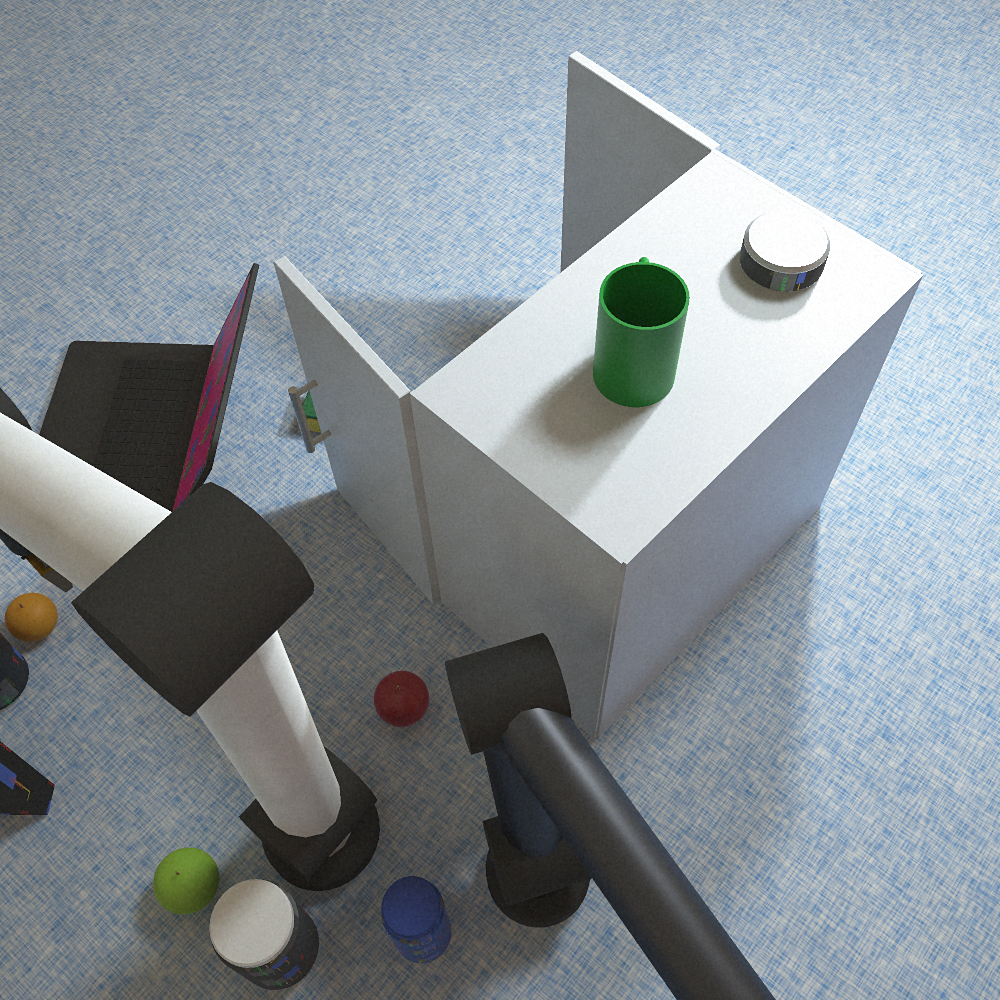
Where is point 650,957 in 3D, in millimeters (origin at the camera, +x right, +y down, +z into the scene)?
(127, 388, 922)

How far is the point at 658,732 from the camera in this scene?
4.322ft

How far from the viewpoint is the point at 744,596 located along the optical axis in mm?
1410

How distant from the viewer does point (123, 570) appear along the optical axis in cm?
65.2

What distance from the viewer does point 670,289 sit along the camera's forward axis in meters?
0.97

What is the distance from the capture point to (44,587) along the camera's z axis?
1.44 metres

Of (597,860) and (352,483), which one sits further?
(352,483)

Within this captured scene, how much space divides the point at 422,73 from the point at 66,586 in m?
1.20

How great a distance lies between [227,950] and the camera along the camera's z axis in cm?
105.8

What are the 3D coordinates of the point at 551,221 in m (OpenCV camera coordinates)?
(0.084, -0.453, 1.768)

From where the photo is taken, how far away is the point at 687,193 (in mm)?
1163

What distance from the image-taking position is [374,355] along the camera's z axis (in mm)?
1056

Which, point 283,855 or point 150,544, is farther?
point 283,855

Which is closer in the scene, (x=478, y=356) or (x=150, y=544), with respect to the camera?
(x=150, y=544)

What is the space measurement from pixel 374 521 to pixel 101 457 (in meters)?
0.42

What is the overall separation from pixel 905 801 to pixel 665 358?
0.65 meters

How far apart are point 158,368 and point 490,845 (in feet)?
2.92

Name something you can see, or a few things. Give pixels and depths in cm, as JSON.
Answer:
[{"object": "mug", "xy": [637, 351], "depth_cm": 94.8}, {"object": "can", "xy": [784, 251], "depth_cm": 106.9}]
